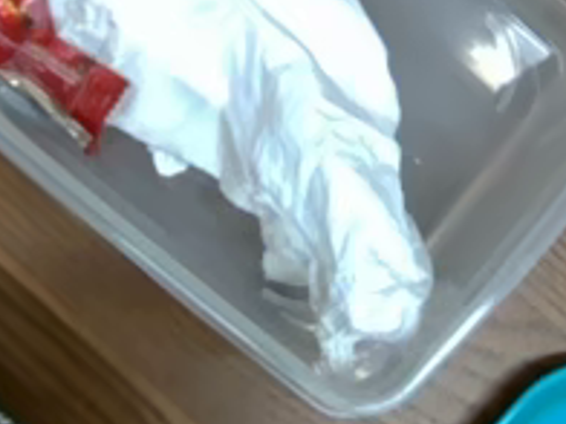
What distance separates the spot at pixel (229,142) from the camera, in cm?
34.0

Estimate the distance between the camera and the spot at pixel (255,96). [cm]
32.7

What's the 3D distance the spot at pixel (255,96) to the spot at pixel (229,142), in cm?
2.2

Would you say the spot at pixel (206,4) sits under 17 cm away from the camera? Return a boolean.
false

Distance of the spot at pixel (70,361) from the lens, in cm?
36.0

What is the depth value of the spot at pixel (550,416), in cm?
37.2

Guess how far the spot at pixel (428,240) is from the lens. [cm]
37.5

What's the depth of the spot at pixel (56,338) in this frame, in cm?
36.1

